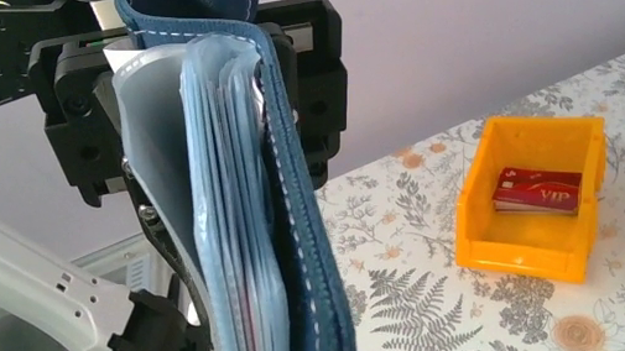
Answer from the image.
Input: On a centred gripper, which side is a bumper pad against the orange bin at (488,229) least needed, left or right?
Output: Left.
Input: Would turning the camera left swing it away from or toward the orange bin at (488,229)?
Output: Away from.
